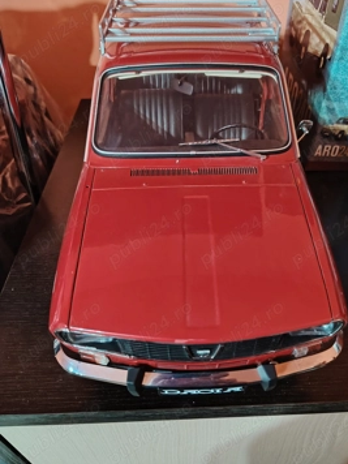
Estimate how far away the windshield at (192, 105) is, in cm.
31.0
